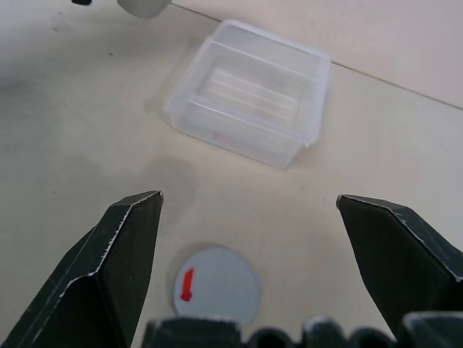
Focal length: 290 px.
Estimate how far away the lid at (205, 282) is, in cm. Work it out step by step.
Physical size ≈ 5.2 cm
Endpoints: (175, 277), (260, 291)
Apparent size = √((260 - 175)² + (291 - 277)²) = 86 px
Depth = focal length × physical size / apparent size = 290 × 5.2 / 86 = 17.5 cm
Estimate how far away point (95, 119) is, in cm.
22.3
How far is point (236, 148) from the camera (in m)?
0.231
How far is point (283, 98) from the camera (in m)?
0.271
